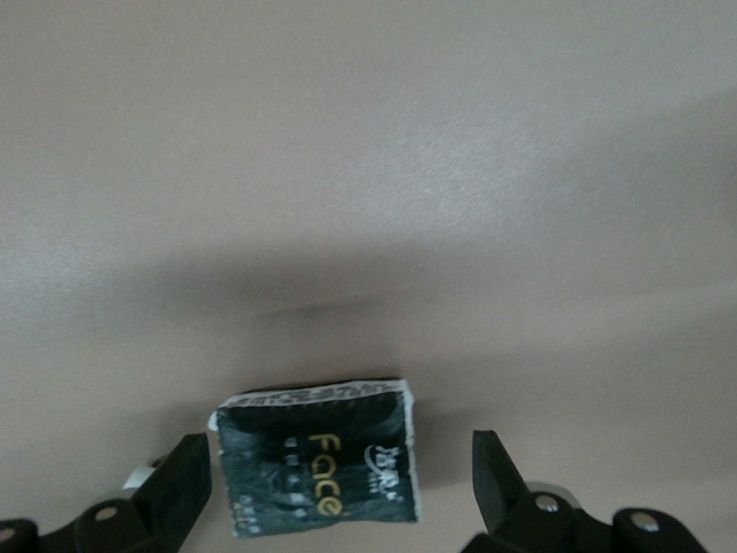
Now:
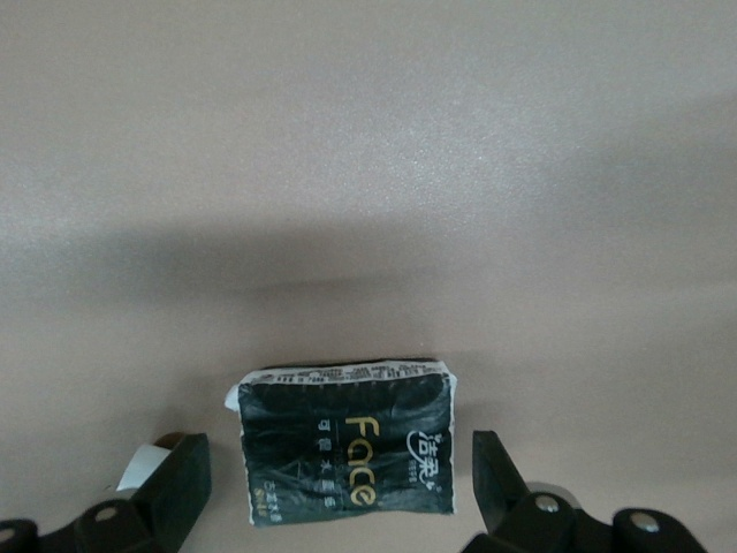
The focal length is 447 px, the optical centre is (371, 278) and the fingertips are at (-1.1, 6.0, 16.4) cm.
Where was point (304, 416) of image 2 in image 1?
[273, 435]
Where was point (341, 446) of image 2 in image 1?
[306, 461]
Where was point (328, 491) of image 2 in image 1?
[298, 503]
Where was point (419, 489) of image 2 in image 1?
[381, 499]
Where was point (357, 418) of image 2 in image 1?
[320, 435]
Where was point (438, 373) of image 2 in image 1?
[393, 391]
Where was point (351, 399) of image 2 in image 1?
[315, 417]
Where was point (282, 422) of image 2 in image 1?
[254, 441]
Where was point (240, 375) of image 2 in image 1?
[222, 399]
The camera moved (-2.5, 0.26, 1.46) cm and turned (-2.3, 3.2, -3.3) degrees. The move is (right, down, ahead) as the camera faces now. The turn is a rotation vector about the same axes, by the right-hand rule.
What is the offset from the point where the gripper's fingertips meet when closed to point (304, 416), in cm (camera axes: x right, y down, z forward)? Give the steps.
In image 1: (273, 435)
Lens distortion: small
With the camera's turn undone = (273, 435) rotated by (2.3, -3.2, 3.3) degrees = (240, 411)
Shift in x = 240 − 304 = -64 px
Pixels from centre = 240 − 371 = -131 px
Depth = (focal length × move right − pixels from centre × move ahead) / shift = (447 × (-2.5) − (-131) × 1.46) / (-64) = (-1117.5 − (-191.26)) / (-64) = -926.24 / (-64) = 14.5 cm
Right of the camera = (x − centre x) × depth / focal length = (304 − 371) × 14.5 / 447 = -2.2 cm
Down from the camera = (y − centre y) × depth / focal length = (416 − 278) × 14.5 / 447 = 4.5 cm
Offset = (right, down, depth) − fingertips = (-2.2, 4.5, 14.5) − (-1.1, 6.0, 16.4) = (-1.1, -1.5, -1.9) cm
Would the fingertips close on that exact spot? maybe
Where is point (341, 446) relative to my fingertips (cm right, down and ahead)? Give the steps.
In image 1: (306, 461)
Lens distortion: small
With the camera's turn undone = (306, 461) rotated by (2.3, -3.2, 3.3) degrees = (272, 437)
Shift in x = 272 − 341 = -69 px
Pixels from centre = 272 − 371 = -99 px
Depth = (focal length × move right − pixels from centre × move ahead) / shift = (447 × (-2.5) − (-99) × 1.46) / (-69) = (-1117.5 − (-144.54)) / (-69) = -972.96 / (-69) = 14.1 cm
Right of the camera = (x − centre x) × depth / focal length = (341 − 371) × 14.1 / 447 = -0.9 cm
Down from the camera = (y − centre y) × depth / focal length = (446 − 278) × 14.1 / 447 = 5.3 cm
Offset = (right, down, depth) − fingertips = (-0.9, 5.3, 14.1) − (-1.1, 6.0, 16.4) = (0.2, -0.7, -2.3) cm
Would the fingertips close on that exact spot? yes
